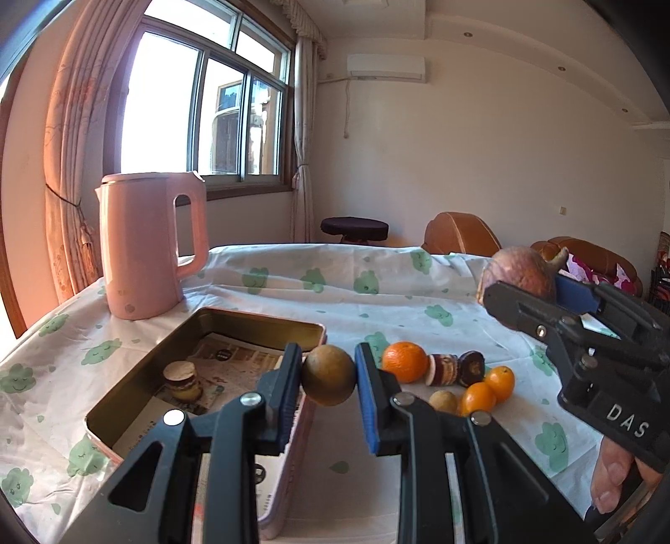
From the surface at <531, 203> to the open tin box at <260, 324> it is 2896 millimeters.
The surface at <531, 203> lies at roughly 1933 millimeters from the camera.
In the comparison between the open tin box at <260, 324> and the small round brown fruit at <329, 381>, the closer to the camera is the small round brown fruit.
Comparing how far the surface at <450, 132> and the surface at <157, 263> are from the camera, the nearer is the surface at <157, 263>.
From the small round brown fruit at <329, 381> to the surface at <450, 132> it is 2709 millimeters.
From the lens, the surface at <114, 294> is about 289 millimeters away.
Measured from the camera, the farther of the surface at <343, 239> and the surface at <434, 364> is the surface at <343, 239>.
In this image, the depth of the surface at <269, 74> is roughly 1560 millimeters.
